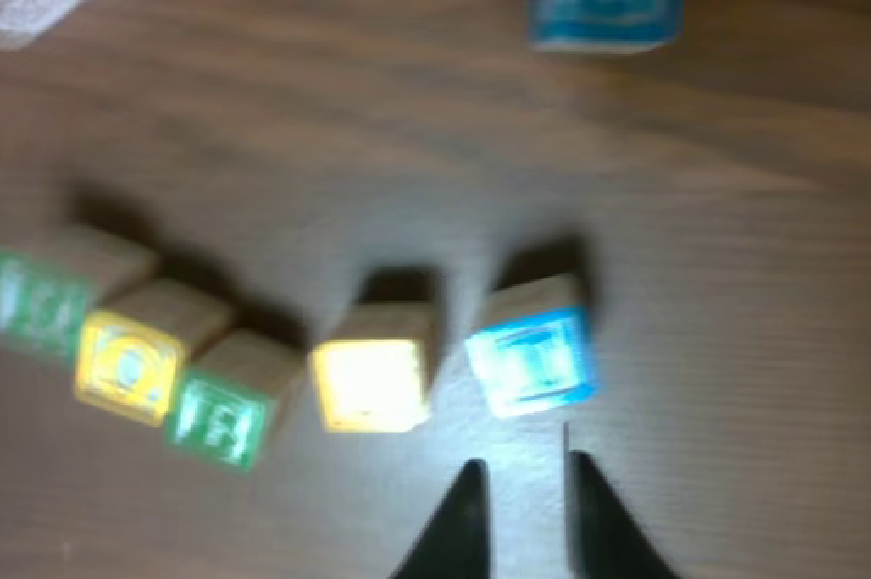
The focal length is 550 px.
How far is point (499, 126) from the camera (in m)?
0.165
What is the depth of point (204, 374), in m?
0.170
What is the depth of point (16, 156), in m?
0.178
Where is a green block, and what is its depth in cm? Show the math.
Location: (217, 424)
Edges: (177, 404), (263, 438)
Apparent size = √((263 − 177)² + (438 − 404)²) = 92 px
Actual size ≈ 2.9 cm
Depth = focal length × actual size ÷ apparent size = 550 × 2.9 ÷ 92 = 17.3 cm
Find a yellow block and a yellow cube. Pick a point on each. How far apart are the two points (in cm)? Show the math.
Yellow block: pixel (131, 354), depth ≈ 16.7 cm
Yellow cube: pixel (371, 363), depth ≈ 16.4 cm
Difference in the image plane ≈ 7.5 cm
Depth difference = 16.7 − 16.4 = 0.3 cm
Total distance = √(difference in the image plane² + depth difference²) = √(7.5² + 0.3²) = 7.5 cm
